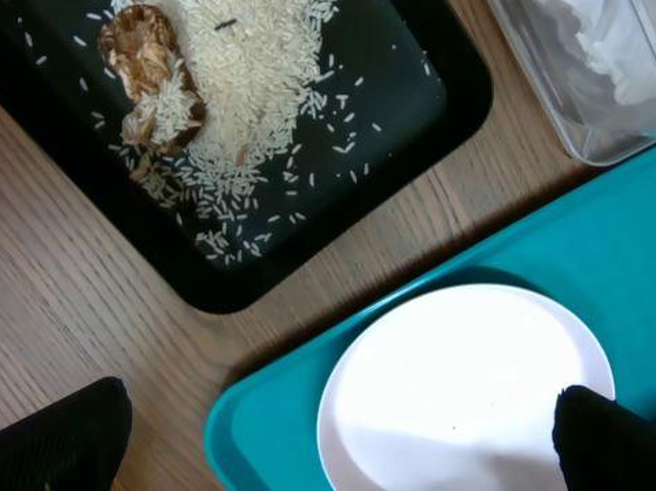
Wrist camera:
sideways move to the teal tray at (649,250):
right: 19.1 centimeters
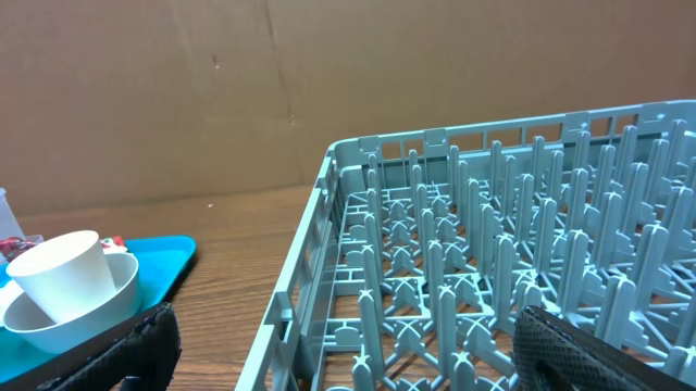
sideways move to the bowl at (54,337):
left: 26.6 centimeters
